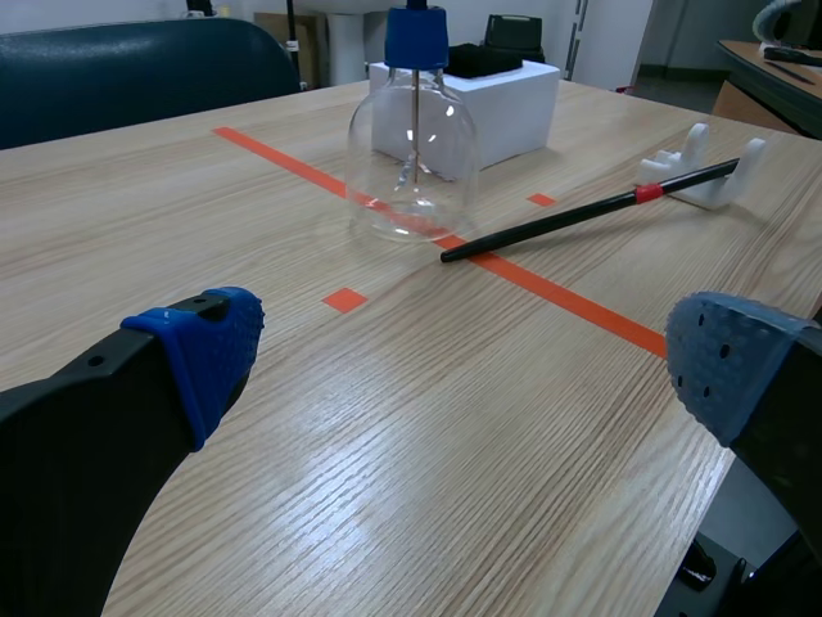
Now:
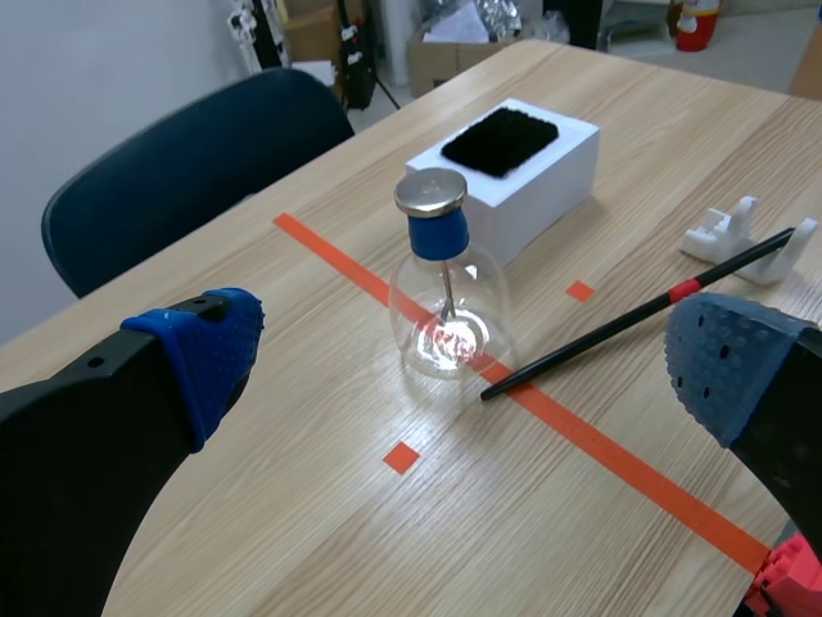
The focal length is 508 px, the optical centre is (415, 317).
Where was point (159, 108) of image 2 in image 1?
hidden
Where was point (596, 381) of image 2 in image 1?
[565, 257]
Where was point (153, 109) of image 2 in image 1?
hidden
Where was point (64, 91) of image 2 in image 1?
out of view
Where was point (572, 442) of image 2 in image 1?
[544, 298]
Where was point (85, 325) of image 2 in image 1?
out of view
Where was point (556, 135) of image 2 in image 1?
[520, 65]
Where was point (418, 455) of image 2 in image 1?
[365, 299]
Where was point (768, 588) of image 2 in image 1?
hidden
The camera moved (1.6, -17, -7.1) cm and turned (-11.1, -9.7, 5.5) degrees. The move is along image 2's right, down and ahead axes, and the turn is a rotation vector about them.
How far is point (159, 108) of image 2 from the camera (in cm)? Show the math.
Same point in image 1: hidden, so can't triangulate
Depth ≈ 139.6 cm
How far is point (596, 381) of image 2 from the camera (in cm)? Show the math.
Same point in image 1: (565, 257)
Lens distortion: small
Corrected for the turn = (565, 257) rotated by (11.1, 9.7, -5.5) degrees = (662, 125)
Shift in y = 125 - 381 = -256 px
Pixels from centre = 125 - 317 = -192 px
Depth = (focal length · move down - pixels from centre · move ahead) / shift = (508 · (-17) - (-192) · (-7.1)) / (-256) = (-8636 - 1363.2) / (-256) = -9999.2 / (-256) = 39.1 cm
